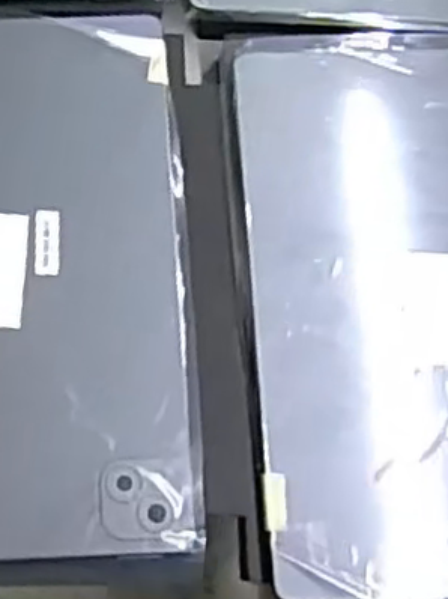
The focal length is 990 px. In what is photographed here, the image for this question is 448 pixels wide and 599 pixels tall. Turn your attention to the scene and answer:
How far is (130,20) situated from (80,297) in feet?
0.47

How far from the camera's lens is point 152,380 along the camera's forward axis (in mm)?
436

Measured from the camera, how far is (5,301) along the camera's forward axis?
43.6 cm

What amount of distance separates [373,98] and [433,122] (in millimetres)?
31

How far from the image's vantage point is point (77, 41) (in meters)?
0.47

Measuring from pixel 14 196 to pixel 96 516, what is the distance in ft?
0.49

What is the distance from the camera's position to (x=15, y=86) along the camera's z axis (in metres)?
0.46

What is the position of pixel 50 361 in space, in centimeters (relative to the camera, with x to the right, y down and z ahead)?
(-7.7, 2.8, 43.5)

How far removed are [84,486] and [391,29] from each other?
10.56 inches

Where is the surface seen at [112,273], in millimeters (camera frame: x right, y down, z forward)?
(-51, -12, 446)

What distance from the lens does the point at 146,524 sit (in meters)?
0.42

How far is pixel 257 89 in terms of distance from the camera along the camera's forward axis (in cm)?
48.2

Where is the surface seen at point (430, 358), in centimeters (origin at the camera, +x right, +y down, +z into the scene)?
(9.8, 2.8, 49.1)

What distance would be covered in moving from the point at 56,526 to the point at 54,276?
0.361 feet

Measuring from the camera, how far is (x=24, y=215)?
0.45 metres

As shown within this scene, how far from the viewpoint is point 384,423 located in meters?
0.47

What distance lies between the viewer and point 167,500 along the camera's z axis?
0.42 meters

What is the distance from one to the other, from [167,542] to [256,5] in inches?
10.39
